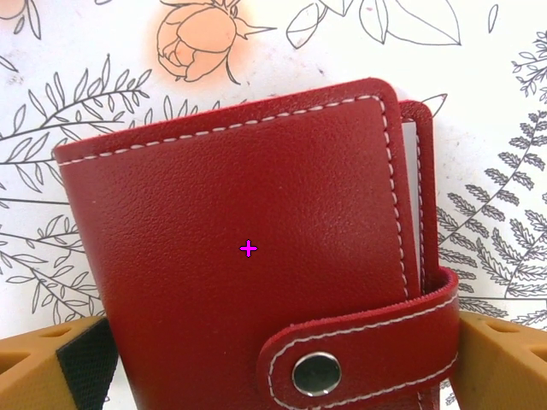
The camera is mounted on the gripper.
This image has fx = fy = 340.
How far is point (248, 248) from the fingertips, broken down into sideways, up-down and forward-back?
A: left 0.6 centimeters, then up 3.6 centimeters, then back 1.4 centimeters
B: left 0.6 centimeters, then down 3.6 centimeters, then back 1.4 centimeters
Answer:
A: left 0.6 centimeters, then up 3.6 centimeters, then back 1.4 centimeters
